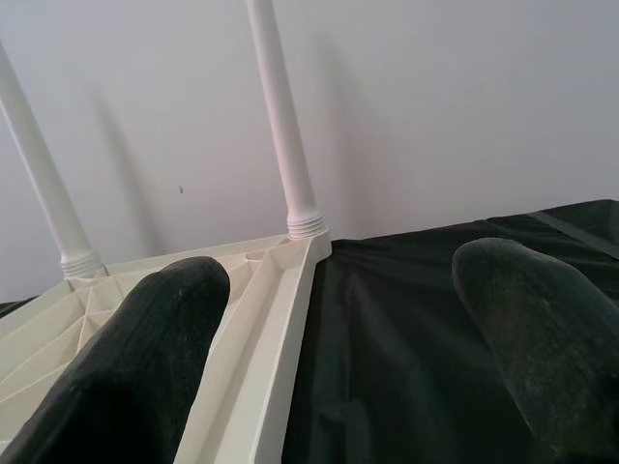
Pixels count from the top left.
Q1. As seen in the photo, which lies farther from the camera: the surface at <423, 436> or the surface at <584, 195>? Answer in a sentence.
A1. The surface at <584, 195> is the more distant one.

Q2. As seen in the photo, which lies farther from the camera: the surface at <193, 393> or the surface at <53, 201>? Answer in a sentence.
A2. The surface at <53, 201> is the more distant one.

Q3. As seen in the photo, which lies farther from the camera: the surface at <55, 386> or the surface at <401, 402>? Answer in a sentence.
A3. The surface at <401, 402> is the more distant one.

